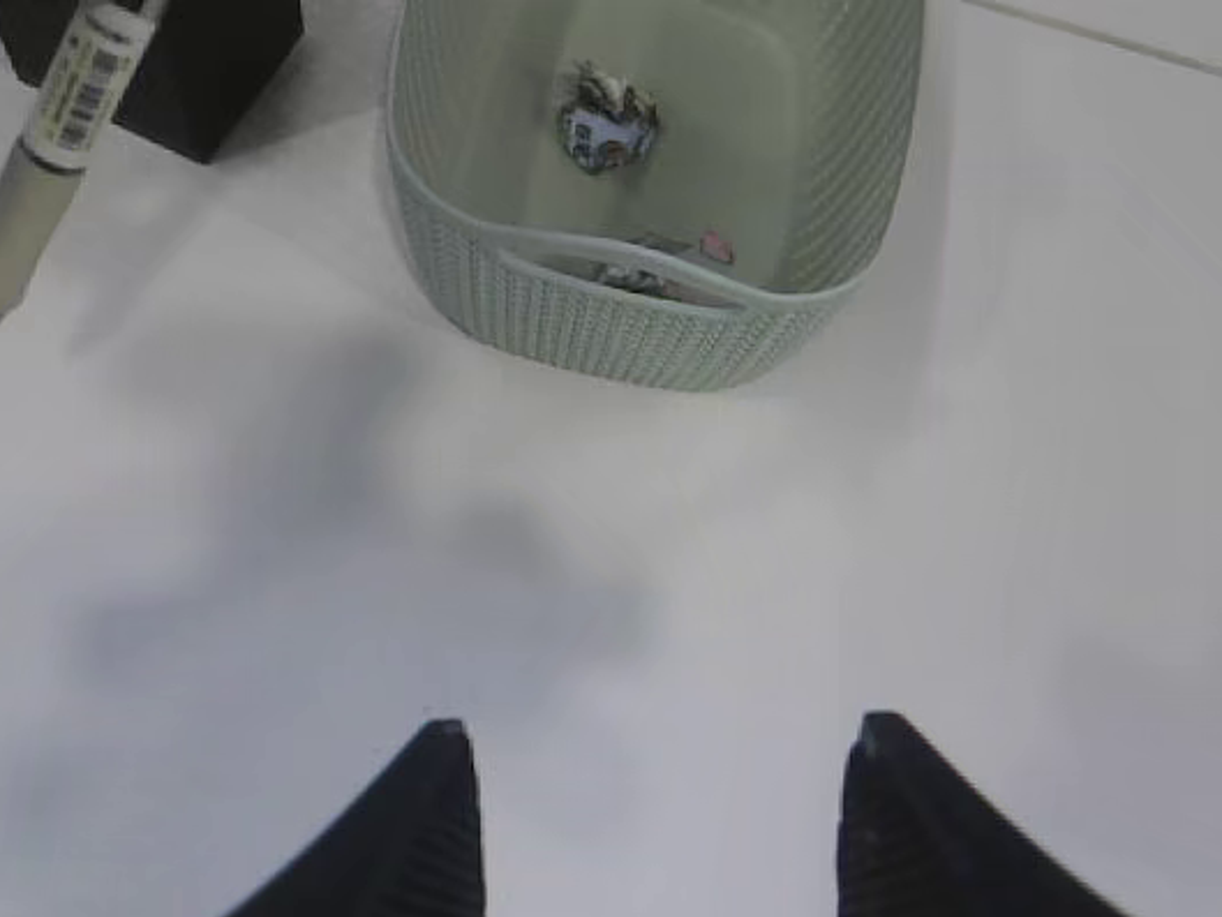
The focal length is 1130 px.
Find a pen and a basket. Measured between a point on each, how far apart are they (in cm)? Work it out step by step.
Pen: pixel (105, 40), depth: about 23.7 cm
Basket: pixel (779, 155), depth: about 44.4 cm
Offset across the image: about 16.6 cm
Depth offset = 44.4 - 23.7 = 20.7 cm
Total distance = sqrt(offset across the image^2 + depth offset^2) = sqrt(16.6^2 + 20.7^2) = 26.5 cm
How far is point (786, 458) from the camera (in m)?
0.40
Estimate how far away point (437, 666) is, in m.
0.35
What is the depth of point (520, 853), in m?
0.34
